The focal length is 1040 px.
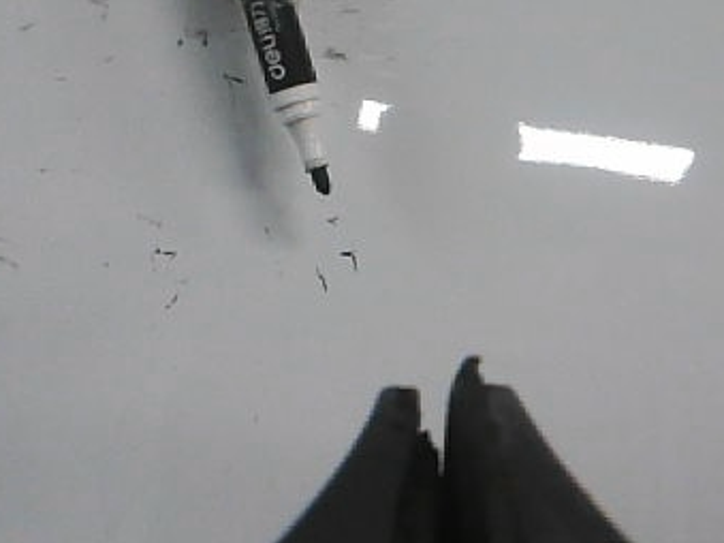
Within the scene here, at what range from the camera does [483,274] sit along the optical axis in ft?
1.065

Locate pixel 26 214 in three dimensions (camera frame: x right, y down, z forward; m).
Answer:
(-0.096, -0.017, 0.311)

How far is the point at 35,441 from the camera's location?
0.318 m

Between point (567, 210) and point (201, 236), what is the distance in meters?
0.112

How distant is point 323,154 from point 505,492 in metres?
0.204

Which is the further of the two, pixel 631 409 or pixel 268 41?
pixel 631 409

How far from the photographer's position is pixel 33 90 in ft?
1.011

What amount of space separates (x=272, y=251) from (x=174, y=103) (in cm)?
5.2

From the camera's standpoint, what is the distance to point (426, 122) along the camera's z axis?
31.9 centimetres

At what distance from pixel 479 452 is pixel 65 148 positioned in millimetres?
231

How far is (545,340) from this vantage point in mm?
329

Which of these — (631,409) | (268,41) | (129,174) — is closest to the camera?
(268,41)

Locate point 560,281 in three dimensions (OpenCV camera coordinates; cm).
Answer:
(6.3, 0.3, 32.7)

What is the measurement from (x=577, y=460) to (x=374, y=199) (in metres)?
0.106

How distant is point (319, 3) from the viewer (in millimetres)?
313

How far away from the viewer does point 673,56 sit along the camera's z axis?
32.3cm

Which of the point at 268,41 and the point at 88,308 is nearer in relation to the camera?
the point at 268,41

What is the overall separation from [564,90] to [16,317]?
177 millimetres

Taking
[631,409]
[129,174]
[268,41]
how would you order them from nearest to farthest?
[268,41]
[129,174]
[631,409]

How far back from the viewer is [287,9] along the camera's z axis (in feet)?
0.940

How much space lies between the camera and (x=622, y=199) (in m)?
0.326

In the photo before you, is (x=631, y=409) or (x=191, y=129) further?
(x=631, y=409)

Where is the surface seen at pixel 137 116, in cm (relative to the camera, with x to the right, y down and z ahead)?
(-6.5, -4.5, 31.1)
